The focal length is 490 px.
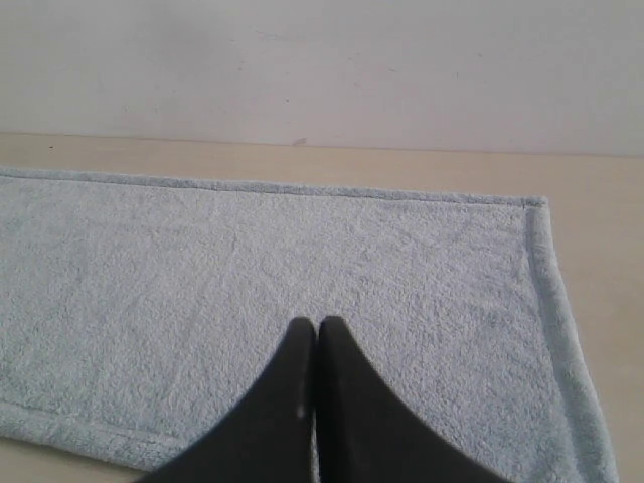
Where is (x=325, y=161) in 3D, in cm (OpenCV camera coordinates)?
(0.6, -7.7, 64.9)

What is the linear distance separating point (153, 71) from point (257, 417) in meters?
0.698

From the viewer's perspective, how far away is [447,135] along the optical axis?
0.638m

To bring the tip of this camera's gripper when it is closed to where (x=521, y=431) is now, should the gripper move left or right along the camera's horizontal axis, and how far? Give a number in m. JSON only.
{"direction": "right", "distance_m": 0.122}

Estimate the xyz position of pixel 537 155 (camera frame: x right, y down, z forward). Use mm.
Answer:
(268, -80, 618)

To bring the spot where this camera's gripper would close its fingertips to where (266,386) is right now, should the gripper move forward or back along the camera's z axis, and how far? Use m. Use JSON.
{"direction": "back", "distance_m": 0.036}

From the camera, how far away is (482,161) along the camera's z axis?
2.019ft

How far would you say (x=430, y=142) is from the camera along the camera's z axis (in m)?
0.649

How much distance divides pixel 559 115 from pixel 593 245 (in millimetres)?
200

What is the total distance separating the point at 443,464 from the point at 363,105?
60.9 centimetres

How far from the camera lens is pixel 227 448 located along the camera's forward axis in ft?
0.216

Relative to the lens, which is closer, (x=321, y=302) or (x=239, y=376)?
(x=239, y=376)

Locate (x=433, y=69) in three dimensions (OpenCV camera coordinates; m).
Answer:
(0.134, -0.179, 0.595)

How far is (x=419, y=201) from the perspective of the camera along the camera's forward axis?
1.774 ft

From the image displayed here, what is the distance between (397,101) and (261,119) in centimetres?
19.3

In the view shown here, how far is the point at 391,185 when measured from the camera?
57.9 cm

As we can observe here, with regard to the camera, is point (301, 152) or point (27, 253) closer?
point (27, 253)

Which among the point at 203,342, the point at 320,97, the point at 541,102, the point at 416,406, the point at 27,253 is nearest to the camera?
the point at 416,406

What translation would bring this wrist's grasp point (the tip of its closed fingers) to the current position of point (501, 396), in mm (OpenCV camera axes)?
(118, 83, 205)

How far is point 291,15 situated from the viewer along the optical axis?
1.964 ft

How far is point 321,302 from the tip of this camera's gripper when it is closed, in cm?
29.7

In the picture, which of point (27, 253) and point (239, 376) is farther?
point (27, 253)

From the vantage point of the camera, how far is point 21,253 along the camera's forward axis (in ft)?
1.684

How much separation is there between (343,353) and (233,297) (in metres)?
0.345

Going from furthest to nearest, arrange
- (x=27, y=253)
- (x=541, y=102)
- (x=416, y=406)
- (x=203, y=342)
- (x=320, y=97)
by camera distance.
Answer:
(x=320, y=97) > (x=541, y=102) > (x=27, y=253) > (x=203, y=342) > (x=416, y=406)

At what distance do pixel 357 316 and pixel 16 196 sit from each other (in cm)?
48.0

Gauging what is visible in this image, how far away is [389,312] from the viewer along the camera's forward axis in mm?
398
